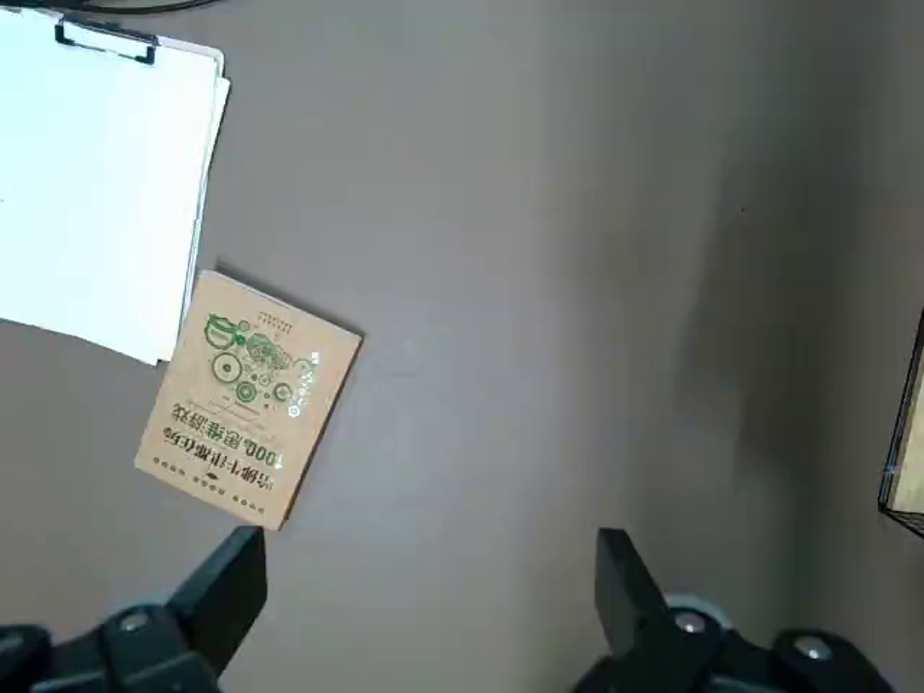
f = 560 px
30 cm of clearance, enough for the book at [257, 368]? Answer: yes
